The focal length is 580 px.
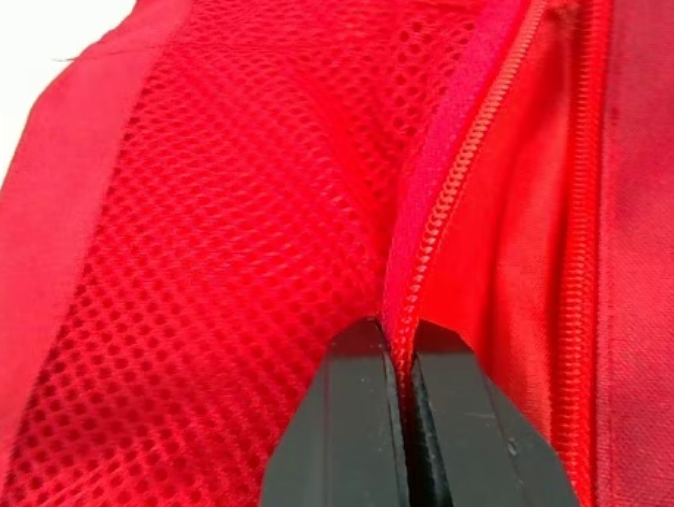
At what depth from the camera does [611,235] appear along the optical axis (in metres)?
0.12

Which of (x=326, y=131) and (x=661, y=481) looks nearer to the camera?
(x=661, y=481)

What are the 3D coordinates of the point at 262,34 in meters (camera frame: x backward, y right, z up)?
(-0.148, -0.019, 0.055)

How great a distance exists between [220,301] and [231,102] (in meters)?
0.05

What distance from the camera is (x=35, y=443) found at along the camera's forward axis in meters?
0.11

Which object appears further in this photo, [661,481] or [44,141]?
[44,141]

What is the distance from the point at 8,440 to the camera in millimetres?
108

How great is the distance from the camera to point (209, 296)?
4.46 inches

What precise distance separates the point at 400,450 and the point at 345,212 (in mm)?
60

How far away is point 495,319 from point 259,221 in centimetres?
5.1

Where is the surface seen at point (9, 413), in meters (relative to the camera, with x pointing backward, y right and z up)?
(-0.111, -0.065, -0.032)

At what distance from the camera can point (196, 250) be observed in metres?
0.12

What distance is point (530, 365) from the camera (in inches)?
3.95

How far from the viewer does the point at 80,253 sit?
127 mm

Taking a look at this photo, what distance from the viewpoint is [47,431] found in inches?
4.21

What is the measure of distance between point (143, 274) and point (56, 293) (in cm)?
2.1

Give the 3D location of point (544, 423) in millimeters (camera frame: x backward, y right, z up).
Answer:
(-94, 34, -28)

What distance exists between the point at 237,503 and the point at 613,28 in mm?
133

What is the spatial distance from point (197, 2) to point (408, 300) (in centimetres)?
12.1

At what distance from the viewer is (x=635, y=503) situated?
3.49 inches
